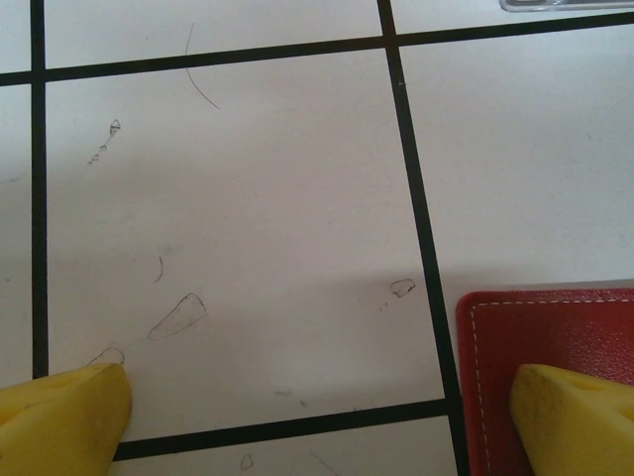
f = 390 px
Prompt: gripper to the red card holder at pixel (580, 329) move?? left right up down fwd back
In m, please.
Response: Right: 0.064 m / up: 0.010 m / forward: 0.008 m.

